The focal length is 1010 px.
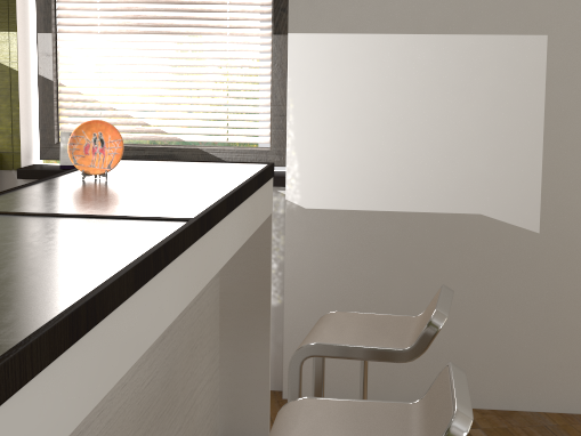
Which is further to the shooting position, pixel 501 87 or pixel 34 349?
pixel 501 87

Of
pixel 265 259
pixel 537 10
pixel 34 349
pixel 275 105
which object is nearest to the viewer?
pixel 34 349

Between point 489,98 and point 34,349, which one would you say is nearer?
point 34,349

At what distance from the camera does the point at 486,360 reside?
177 inches

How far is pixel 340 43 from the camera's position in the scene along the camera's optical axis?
14.3 feet

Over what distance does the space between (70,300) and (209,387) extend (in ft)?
7.47

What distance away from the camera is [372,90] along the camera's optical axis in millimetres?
4366

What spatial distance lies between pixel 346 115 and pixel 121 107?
44.3 inches

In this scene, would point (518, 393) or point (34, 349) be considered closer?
point (34, 349)

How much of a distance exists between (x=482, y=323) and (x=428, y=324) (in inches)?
69.6

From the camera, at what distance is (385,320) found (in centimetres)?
311

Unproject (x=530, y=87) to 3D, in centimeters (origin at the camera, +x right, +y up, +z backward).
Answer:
(102, 55, -429)

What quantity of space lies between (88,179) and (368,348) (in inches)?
44.2

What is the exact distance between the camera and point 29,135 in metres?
4.80

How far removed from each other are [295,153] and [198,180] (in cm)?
117

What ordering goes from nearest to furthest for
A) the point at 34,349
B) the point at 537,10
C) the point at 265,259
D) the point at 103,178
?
the point at 34,349
the point at 103,178
the point at 265,259
the point at 537,10

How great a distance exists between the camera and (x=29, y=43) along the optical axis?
477 cm

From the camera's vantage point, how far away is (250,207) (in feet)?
11.1

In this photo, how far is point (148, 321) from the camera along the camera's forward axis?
2.06 metres

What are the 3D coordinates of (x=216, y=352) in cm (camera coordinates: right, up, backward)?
(-29, -53, -399)

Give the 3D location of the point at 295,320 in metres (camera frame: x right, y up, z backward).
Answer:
(0.02, -0.46, -4.56)

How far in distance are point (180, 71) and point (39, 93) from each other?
683 millimetres

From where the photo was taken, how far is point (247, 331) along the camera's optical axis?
159 inches
